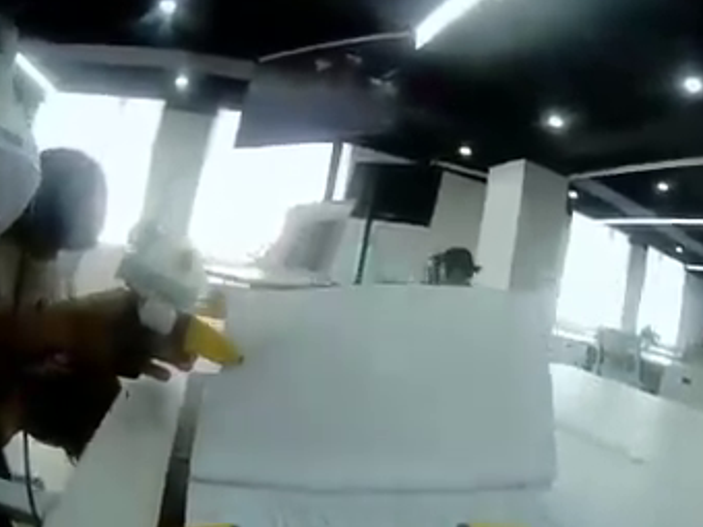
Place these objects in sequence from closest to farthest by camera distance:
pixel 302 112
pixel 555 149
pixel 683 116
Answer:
pixel 302 112 → pixel 683 116 → pixel 555 149

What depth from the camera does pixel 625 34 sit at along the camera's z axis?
2.256m

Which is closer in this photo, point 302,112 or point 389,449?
point 389,449

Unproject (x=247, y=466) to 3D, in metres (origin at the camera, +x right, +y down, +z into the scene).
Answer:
(-0.072, 0.136, 0.267)

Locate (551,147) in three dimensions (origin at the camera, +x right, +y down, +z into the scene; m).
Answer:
(2.086, -1.280, 4.166)

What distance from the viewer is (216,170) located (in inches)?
180.70

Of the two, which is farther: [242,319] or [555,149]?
[555,149]

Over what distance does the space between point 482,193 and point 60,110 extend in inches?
207.04

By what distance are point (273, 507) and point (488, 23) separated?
3.302 m

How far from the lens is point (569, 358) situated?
314.7cm

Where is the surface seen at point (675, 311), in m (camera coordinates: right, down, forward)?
(5.017, 0.547, 5.373)

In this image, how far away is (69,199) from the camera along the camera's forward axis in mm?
778

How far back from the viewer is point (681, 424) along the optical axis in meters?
0.622

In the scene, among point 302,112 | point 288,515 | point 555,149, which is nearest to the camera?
point 288,515

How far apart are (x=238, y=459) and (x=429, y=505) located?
137 mm

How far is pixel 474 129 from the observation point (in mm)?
4252

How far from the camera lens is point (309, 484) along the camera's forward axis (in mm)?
269

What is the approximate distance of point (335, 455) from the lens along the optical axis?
0.287 m

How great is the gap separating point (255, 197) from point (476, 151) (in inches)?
98.90

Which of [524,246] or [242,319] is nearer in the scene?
[242,319]

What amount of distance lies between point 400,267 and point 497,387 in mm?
4697

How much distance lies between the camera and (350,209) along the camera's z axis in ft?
3.919

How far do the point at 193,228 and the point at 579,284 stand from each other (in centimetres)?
481.1
